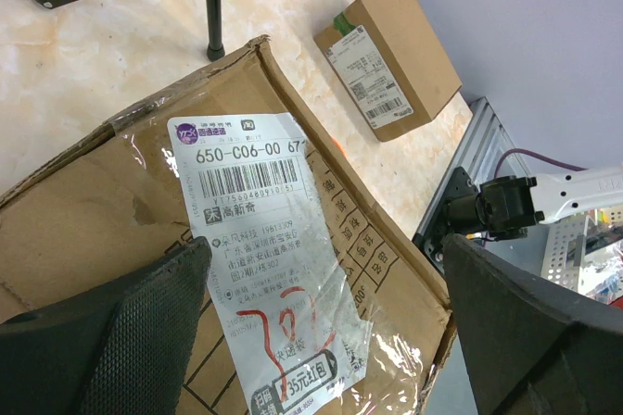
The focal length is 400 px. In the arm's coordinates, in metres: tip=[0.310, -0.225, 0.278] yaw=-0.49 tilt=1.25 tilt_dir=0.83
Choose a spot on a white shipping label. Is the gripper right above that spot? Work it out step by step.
White shipping label: at (354, 56)
Going straight down, the gripper lands at: (283, 254)
Offset right in the picture ~ 0.207 m
Offset up in the picture ~ 0.302 m
Picture right, in the arm's axes = (cos(yaw), sin(yaw)) = (cos(-0.49), sin(-0.49)) = (0.882, -0.471)
Picture up, in the arm's axes = (-sin(yaw), cos(yaw)) = (0.471, 0.882)
Move = offset right * picture right + offset up * picture up = 0.207 * (0.882, -0.471) + 0.302 * (0.471, 0.882) = (0.325, 0.169) m
Goal = tip + move = (0.310, -0.225) + (0.325, 0.169) = (0.635, -0.056) m
Distance to move = sqrt(0.325**2 + 0.169**2) = 0.366 m
Lined up (within 0.02 m)? 0.366 >= 0.02, so no
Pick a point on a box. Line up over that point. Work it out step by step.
Box: at (379, 44)
Going straight down, the gripper lands at: (283, 254)
Offset right in the picture ~ 0.213 m
Offset up in the picture ~ 0.297 m
Picture right, in the arm's axes = (cos(yaw), sin(yaw)) = (cos(-0.49), sin(-0.49)) = (0.882, -0.471)
Picture up, in the arm's axes = (-sin(yaw), cos(yaw)) = (0.471, 0.882)
Move = offset right * picture right + offset up * picture up = 0.213 * (0.882, -0.471) + 0.297 * (0.471, 0.882) = (0.328, 0.162) m
Goal = tip + move = (0.310, -0.225) + (0.328, 0.162) = (0.638, -0.063) m
Distance to move = sqrt(0.328**2 + 0.162**2) = 0.366 m
Lined up before moving (within 0.02 m)? 0.366 >= 0.02, so no
